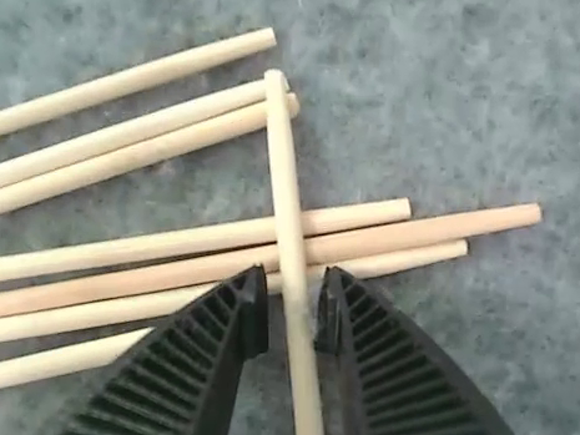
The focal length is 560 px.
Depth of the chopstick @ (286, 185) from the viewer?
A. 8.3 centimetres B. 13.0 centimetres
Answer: B. 13.0 centimetres
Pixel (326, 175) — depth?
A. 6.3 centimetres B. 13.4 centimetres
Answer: B. 13.4 centimetres
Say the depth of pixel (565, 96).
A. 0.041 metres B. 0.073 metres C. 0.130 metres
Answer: C. 0.130 metres
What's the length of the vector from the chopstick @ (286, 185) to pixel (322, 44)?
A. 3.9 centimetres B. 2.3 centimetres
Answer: A. 3.9 centimetres
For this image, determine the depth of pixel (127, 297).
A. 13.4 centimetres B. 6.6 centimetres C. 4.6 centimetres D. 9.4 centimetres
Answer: A. 13.4 centimetres
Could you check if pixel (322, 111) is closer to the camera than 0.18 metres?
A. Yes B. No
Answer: A. Yes
